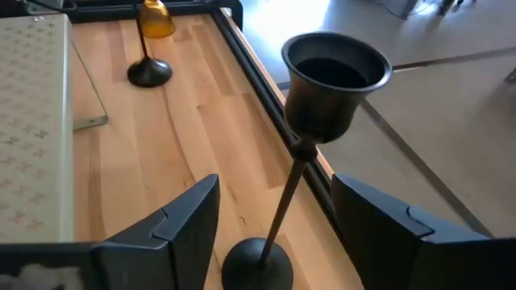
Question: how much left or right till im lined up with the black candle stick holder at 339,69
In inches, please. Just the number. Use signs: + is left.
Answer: -0.7

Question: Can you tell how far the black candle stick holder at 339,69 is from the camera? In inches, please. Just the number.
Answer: 3.6

